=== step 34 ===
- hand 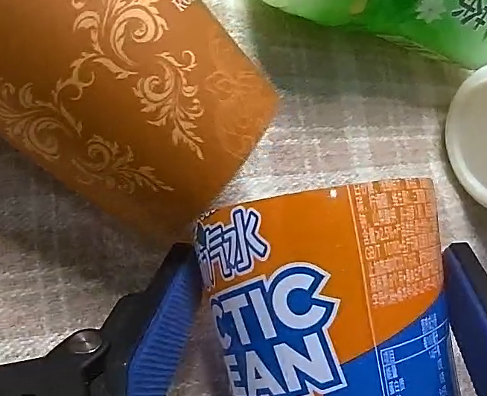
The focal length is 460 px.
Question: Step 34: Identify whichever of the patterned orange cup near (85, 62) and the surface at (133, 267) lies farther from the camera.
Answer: The surface at (133, 267).

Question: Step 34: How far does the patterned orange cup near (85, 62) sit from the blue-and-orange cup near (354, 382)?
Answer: 8.2cm.

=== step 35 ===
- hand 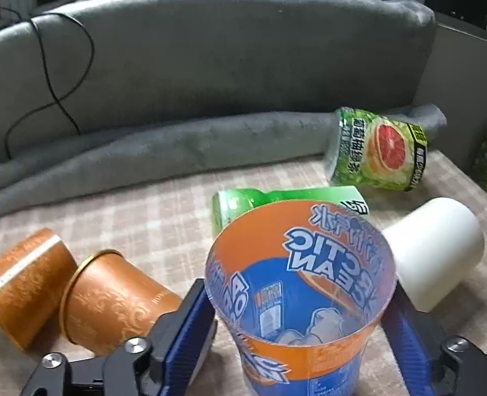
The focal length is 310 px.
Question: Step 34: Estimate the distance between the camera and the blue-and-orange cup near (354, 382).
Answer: 8.5cm.

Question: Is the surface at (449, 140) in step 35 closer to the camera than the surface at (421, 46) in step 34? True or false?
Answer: False.

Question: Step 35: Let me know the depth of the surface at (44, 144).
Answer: 30.9cm.

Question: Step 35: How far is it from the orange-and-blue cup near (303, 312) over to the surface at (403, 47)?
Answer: 40.1cm.

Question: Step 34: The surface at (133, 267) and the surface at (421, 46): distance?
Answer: 15.0cm.

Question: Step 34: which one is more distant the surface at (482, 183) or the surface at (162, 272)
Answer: The surface at (482, 183).

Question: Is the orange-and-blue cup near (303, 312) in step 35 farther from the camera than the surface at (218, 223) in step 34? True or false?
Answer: True.

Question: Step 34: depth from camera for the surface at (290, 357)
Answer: 8.9cm.

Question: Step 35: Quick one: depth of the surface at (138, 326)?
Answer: 15.2cm.

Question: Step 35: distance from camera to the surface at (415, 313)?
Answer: 8.5cm.

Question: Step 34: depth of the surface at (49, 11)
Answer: 7.7cm.

